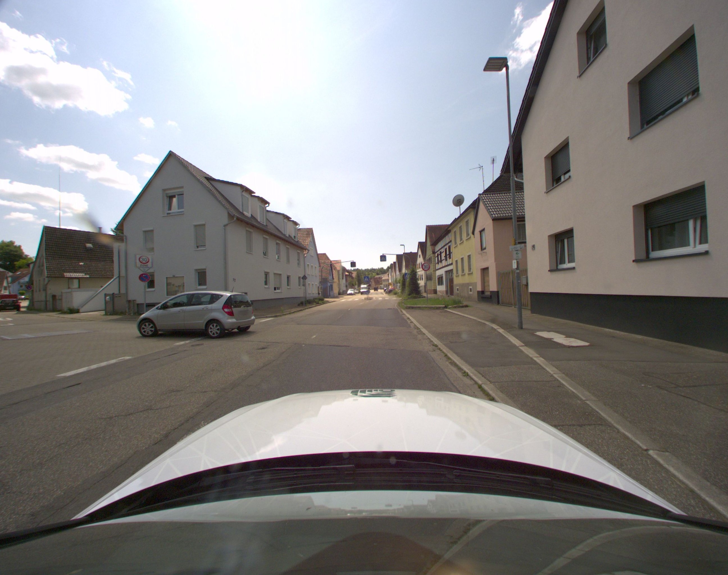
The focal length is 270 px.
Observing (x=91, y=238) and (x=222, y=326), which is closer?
(x=222, y=326)

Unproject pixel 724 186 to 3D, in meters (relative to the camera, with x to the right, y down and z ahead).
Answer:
(5.89, -1.63, 4.51)

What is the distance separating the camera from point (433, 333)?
8936 mm

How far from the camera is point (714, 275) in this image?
4.71m

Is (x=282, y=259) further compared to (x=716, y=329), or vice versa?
(x=282, y=259)

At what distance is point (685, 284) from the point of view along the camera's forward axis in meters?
5.18

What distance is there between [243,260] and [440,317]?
582 inches

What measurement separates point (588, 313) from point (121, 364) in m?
12.0

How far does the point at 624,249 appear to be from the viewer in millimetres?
6561

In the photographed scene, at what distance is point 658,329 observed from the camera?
228 inches

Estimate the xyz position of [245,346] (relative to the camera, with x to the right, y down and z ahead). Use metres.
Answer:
(-3.36, 1.64, 7.42)

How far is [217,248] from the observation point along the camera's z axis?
18216mm

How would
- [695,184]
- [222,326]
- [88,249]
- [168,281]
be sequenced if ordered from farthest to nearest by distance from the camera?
[88,249], [168,281], [222,326], [695,184]

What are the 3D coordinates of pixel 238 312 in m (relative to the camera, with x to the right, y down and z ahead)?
(-4.43, 0.89, 9.24)

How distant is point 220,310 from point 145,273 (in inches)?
605

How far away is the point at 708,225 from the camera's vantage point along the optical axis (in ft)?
15.7

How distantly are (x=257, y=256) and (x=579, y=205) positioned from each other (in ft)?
67.7

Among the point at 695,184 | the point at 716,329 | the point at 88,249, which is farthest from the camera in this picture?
the point at 88,249

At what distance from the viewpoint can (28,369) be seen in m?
5.59

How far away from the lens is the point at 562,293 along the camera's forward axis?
918 cm

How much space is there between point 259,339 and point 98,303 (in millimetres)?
27911

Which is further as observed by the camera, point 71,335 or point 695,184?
point 71,335

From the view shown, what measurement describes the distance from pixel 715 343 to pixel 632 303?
1795 mm
